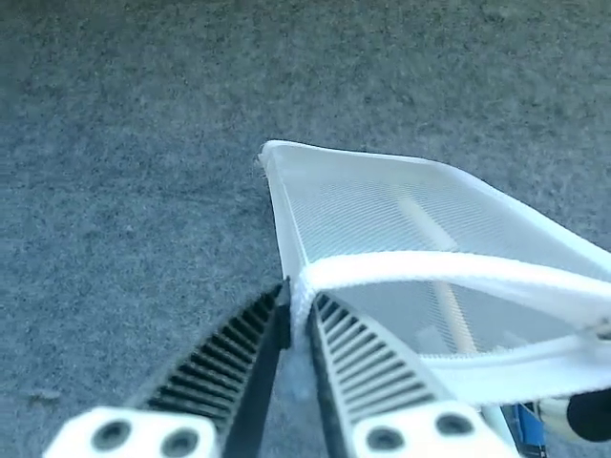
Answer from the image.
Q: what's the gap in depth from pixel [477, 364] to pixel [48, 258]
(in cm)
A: around 22.5 centimeters
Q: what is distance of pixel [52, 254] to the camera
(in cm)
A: around 34.6 centimeters
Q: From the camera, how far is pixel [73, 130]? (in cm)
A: around 36.9 centimeters
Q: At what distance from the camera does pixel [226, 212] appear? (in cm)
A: around 33.8 centimeters
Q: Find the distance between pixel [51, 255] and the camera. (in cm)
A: around 34.6 centimeters
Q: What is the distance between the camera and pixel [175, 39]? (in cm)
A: around 37.9 centimeters
